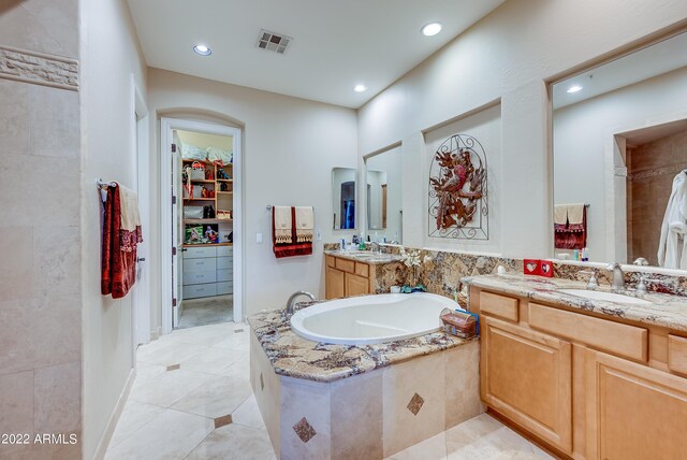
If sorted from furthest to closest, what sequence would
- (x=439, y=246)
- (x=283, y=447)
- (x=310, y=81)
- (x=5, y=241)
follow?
(x=310, y=81) → (x=439, y=246) → (x=283, y=447) → (x=5, y=241)

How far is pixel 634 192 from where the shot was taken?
170cm

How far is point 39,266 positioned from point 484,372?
7.83 feet

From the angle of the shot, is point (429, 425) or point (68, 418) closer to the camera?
point (68, 418)

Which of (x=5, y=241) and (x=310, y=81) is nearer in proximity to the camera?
(x=5, y=241)

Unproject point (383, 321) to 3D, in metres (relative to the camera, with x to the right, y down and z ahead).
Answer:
(0.37, 0.84, 2.67)

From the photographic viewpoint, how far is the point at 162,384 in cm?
230

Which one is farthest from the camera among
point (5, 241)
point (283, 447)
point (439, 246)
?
point (439, 246)

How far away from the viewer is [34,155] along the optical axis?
120cm

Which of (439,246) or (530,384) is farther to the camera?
(439,246)

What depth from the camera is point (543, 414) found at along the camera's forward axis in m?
1.54

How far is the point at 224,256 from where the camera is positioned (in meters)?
4.98

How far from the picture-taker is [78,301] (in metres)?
1.26

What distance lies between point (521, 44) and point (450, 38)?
0.74m

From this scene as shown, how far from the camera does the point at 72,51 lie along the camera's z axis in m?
1.27

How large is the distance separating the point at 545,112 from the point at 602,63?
1.19ft

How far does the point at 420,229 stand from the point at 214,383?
2.37m

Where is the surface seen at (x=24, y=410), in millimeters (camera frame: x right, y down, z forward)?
(-1290, 726, 1179)

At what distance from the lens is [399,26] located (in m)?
2.54

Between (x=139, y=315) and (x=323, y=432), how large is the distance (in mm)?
2623

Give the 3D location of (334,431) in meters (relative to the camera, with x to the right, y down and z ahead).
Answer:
(-0.04, 0.98, 1.42)

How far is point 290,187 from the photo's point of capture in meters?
3.92

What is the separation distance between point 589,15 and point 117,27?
3.02 metres
